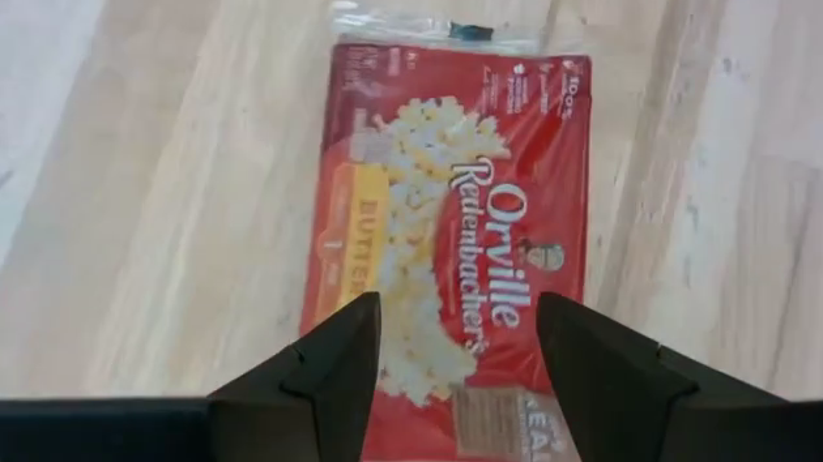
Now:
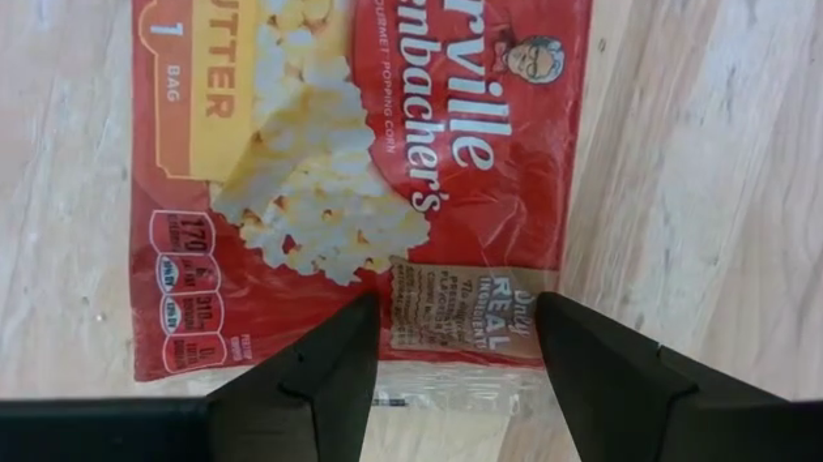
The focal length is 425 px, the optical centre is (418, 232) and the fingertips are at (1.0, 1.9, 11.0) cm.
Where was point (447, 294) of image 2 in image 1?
[500, 418]
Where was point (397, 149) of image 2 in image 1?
[456, 312]
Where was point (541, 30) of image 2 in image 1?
[548, 239]
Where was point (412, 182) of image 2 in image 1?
[465, 334]
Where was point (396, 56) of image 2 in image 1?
[456, 256]
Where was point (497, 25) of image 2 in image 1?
[518, 237]
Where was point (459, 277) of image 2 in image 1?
[502, 401]
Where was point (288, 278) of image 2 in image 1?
[381, 402]
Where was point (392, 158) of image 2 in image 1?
[453, 318]
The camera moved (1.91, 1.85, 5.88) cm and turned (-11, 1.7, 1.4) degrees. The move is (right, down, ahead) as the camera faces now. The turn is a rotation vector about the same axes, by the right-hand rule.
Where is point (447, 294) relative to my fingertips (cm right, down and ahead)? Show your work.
Same point in image 1: (500, 418)
Lens distortion: small
Without the rotation = (500, 418) rotated by (11, -1.7, -1.4) degrees = (486, 325)
Parallax in x = 486 - 447 = 39 px
Pixels from centre = 486 - 418 = 68 px
Depth = (focal length * move right - pixels from centre * move ahead) / parallax = (425 * 1.91 - 68 * 5.88) / 39 = (811.75 - 399.84) / 39 = 411.91 / 39 = 10.6 cm
Right of the camera = (x - centre x) * depth / focal length = (447 - 418) * 10.6 / 425 = 0.7 cm
Down from the camera = (y - centre y) * depth / focal length = (294 - 232) * 10.6 / 425 = 1.5 cm
Offset = (right, down, depth) - fingertips = (0.7, 1.5, 10.6) - (1.0, 1.9, 11.0) = (-0.3, -0.4, -0.4) cm
Between the fingers? yes
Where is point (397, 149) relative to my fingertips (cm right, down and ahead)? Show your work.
Same point in image 1: (456, 312)
Lens distortion: small
Without the rotation = (456, 312) rotated by (11, -1.7, -1.4) degrees = (444, 229)
Parallax in y = 229 - 149 = 80 px
Pixels from centre = 229 - 232 = -3 px
Depth = (focal length * move down - pixels from centre * move ahead) / parallax = (425 * 1.85 - (-3) * 5.88) / 80 = (786.25 - (-17.64)) / 80 = 803.89 / 80 = 10.0 cm
Right of the camera = (x - centre x) * depth / focal length = (397 - 418) * 10.0 / 425 = -0.5 cm
Down from the camera = (y - centre y) * depth / focal length = (149 - 232) * 10.0 / 425 = -2.0 cm
Offset = (right, down, depth) - fingertips = (-0.5, -2.0, 10.0) - (1.0, 1.9, 11.0) = (-1.5, -3.9, -1.0) cm
Between the fingers? no
